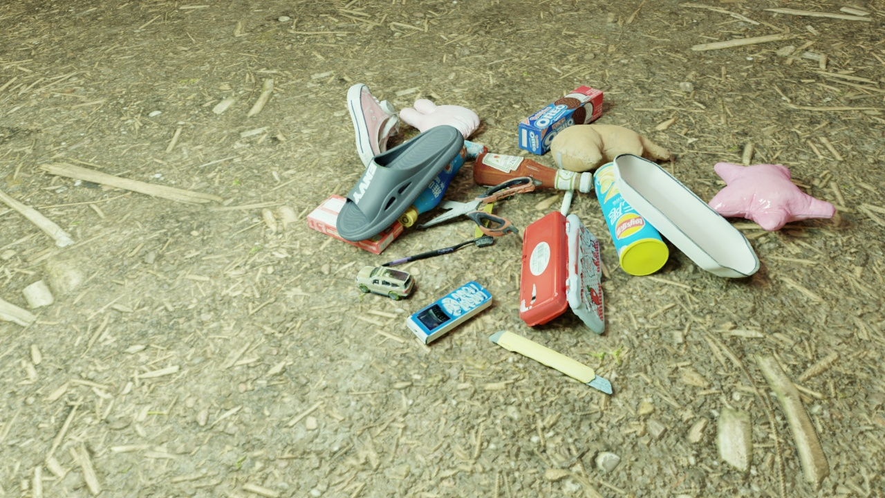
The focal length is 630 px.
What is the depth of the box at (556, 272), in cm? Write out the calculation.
Opposite edges: (555, 211), (555, 318)
Real size across the view ≈ 15.9 cm
Apparent size = 318 − 211 = 107 px
Depth = focal length × real size ÷ apparent size = 630 × 15.9 ÷ 107 = 93.6 cm
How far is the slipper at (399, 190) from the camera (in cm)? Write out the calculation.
Opposite edges: (446, 125), (343, 238)
Real size across the view ≈ 25.0 cm
Apparent size = √((446 − 343)² + (238 − 125)²) = 153 px
Depth = focal length × real size ÷ apparent size = 630 × 25.0 ÷ 153 = 102.9 cm
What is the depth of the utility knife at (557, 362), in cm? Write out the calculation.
Opposite edges: (493, 333), (611, 386)
Real size across the view ≈ 17.1 cm
Apparent size = √((611 − 493)² + (386 − 333)²) = 129 px
Depth = focal length × real size ÷ apparent size = 630 × 17.1 ÷ 129 = 83.5 cm
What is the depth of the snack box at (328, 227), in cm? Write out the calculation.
Opposite edges: (314, 208), (392, 241)
Real size across the view ≈ 14.3 cm
Apparent size = √((392 − 314)² + (241 − 208)²) = 85 px
Depth = focal length × real size ÷ apparent size = 630 × 14.3 ÷ 85 = 106.0 cm
